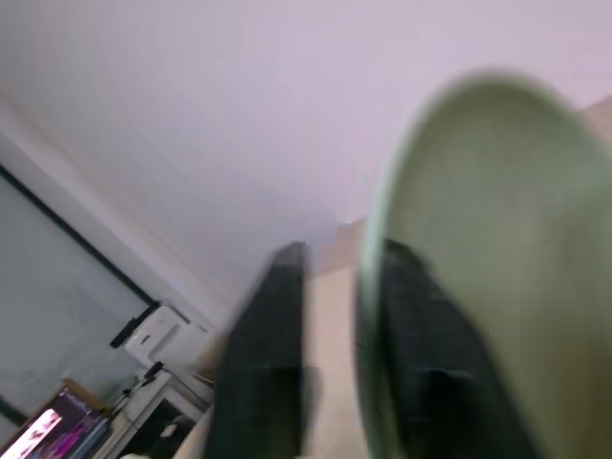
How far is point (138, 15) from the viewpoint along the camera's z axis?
820mm

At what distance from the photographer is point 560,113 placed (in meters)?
0.148

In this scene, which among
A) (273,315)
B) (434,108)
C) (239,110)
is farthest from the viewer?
(239,110)

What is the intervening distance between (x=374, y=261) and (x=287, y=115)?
30.62 inches

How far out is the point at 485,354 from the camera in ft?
0.208

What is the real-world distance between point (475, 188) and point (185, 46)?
2.798ft

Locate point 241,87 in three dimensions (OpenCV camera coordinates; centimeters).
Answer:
(-13.0, -31.1, 82.6)

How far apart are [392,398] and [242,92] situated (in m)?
0.844

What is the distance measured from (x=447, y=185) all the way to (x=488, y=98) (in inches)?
1.49

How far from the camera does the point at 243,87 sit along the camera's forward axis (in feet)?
2.702

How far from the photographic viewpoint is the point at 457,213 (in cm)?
12.2

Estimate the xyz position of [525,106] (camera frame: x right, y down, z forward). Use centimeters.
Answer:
(8.5, -4.6, 14.1)

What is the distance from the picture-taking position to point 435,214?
0.116 m

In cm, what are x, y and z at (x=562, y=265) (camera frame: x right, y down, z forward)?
(10.5, 1.5, 15.0)

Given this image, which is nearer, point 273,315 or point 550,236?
point 273,315

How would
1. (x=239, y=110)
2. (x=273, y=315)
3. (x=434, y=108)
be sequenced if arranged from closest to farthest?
(x=273, y=315) < (x=434, y=108) < (x=239, y=110)

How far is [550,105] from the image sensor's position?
0.145 meters

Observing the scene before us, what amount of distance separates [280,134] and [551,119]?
0.741 meters

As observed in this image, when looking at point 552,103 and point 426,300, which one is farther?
point 552,103

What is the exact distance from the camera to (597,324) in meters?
0.144

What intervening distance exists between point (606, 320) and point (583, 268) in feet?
0.070

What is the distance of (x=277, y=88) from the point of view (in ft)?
2.596

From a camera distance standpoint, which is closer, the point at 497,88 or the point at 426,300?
the point at 426,300
